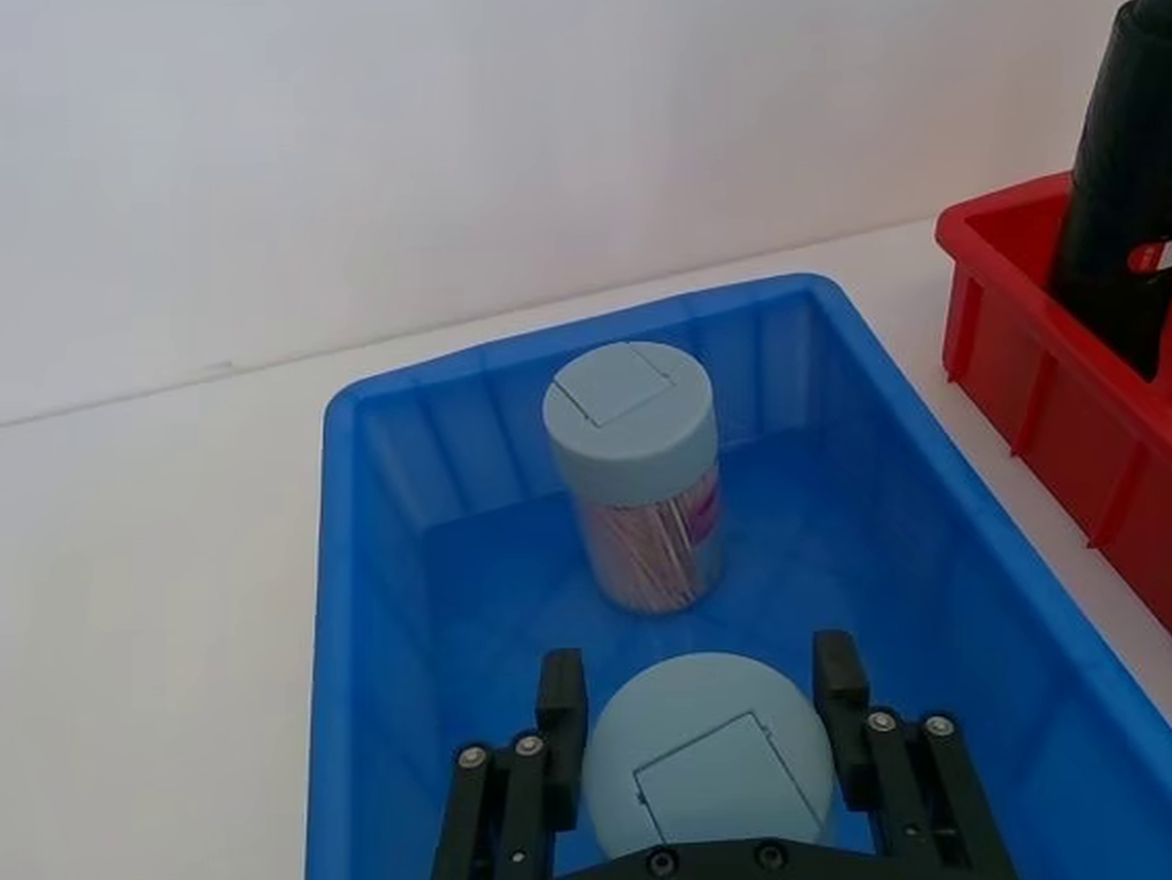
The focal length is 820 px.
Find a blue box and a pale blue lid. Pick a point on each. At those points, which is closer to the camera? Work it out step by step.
Blue box: pixel (866, 531), depth ≈ 28.4 cm
Pale blue lid: pixel (628, 411), depth ≈ 22.4 cm
Compare the depths: 22.4 < 28.4
Answer: pale blue lid
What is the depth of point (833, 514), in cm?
29.6
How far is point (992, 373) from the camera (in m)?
0.32
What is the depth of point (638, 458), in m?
0.21
